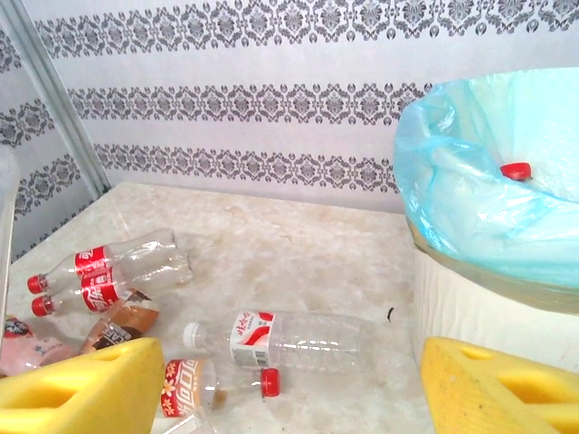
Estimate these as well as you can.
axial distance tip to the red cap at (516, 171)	11.7 inches
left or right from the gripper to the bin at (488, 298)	right
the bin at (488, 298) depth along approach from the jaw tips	5.1 inches
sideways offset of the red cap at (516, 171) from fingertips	9.7 inches right
